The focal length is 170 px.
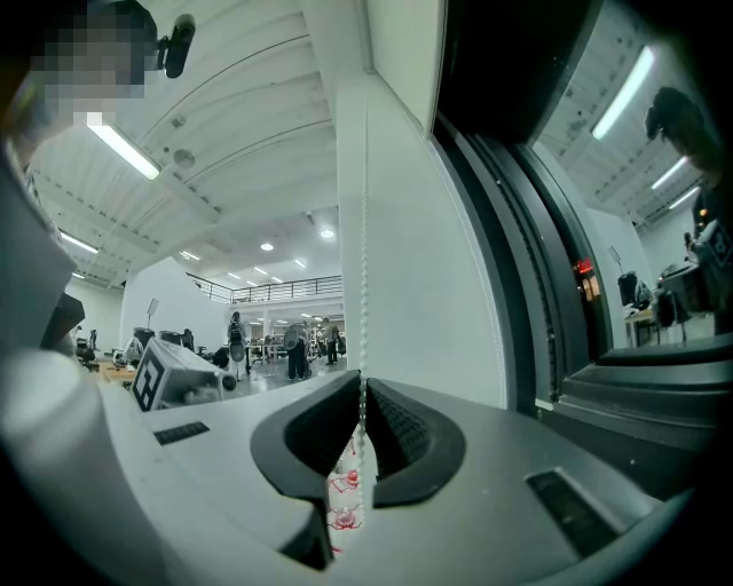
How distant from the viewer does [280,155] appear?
49.08 inches

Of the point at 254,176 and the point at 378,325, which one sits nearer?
the point at 378,325

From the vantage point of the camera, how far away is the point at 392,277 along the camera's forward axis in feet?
0.877

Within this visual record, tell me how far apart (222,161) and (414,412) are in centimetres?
214.8

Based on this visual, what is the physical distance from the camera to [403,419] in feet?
0.219

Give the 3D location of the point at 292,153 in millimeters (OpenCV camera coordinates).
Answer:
(-636, -1266, 1263)

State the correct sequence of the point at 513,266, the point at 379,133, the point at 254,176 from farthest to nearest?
the point at 254,176 → the point at 379,133 → the point at 513,266

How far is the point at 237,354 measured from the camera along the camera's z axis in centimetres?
306.6

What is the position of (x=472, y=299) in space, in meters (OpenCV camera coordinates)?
(0.170, 0.010, 0.242)

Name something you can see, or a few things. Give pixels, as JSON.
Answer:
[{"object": "white bead chain", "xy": [364, 230]}]

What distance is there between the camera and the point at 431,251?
0.268 meters

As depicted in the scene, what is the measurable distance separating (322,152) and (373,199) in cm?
153.3

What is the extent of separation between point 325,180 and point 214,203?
141.4cm

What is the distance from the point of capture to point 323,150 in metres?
1.280

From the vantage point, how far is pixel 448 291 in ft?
0.821

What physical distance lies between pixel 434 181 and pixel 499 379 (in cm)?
37.6

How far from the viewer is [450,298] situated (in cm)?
24.8

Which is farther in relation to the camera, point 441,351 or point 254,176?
point 254,176
